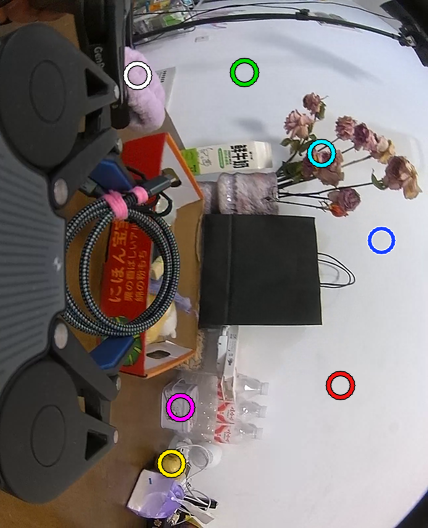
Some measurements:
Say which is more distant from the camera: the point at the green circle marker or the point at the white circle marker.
Looks like the point at the green circle marker.
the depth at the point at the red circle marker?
The depth is 48.8 cm.
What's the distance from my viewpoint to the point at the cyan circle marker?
Roughly 44.0 cm from the viewpoint.
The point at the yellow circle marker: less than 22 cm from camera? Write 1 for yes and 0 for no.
0
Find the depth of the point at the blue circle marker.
54.6 cm, roughly.
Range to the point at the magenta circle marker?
Approximately 45.9 cm.
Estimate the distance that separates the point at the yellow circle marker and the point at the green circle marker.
Straight line: 143.3 cm.
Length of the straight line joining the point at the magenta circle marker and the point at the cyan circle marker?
Around 62.5 cm, point to point.
